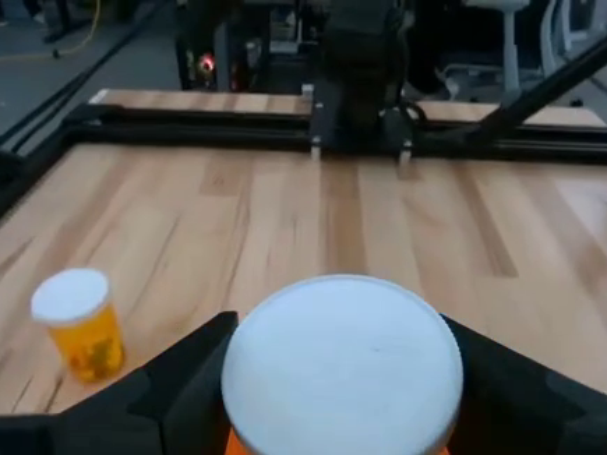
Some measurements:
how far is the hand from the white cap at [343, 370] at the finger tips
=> Measured at the fingertips, my distance to the white cap at [343, 370] is 2.7 cm.
